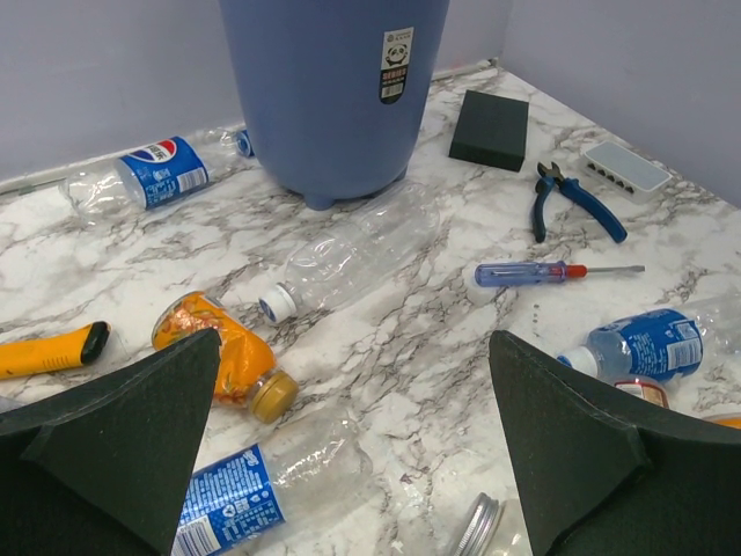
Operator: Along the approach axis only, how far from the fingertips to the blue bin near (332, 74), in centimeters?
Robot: 31.4cm
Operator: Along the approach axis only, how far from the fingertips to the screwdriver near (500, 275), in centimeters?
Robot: 23.0cm
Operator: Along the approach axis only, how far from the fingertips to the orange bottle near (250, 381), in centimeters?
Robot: 8.3cm
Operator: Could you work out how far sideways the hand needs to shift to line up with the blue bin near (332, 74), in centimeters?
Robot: left 2.9cm
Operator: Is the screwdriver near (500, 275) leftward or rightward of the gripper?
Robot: right
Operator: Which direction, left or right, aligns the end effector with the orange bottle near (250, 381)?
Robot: left
